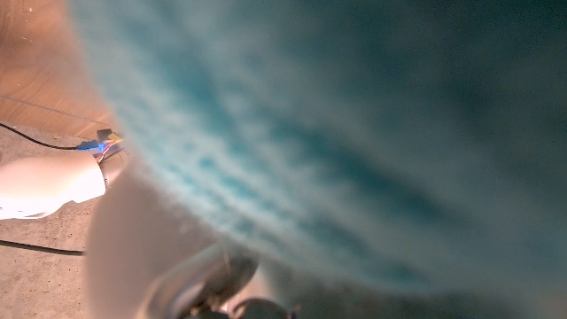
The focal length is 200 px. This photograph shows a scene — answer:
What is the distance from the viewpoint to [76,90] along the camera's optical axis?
509 millimetres

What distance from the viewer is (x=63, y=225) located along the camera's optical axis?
2.479 feet

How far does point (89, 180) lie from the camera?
0.30 meters

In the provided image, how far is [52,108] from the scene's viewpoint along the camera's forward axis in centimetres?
59.0

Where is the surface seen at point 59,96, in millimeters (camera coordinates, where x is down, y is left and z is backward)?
(-170, 591, -531)

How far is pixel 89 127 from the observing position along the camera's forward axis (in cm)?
71.5

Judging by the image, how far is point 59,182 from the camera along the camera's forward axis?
10.99 inches

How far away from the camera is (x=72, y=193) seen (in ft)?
0.95

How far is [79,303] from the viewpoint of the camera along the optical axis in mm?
756

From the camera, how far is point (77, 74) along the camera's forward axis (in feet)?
1.49
